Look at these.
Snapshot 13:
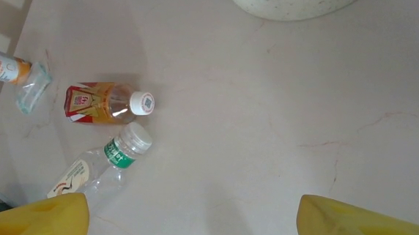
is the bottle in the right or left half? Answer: left
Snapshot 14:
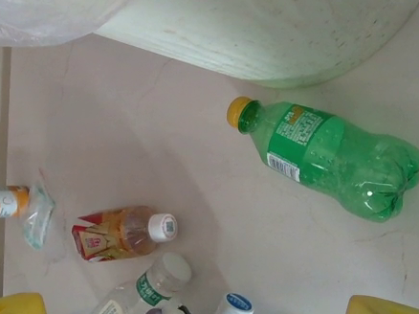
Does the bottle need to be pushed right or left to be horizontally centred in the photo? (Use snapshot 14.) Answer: left
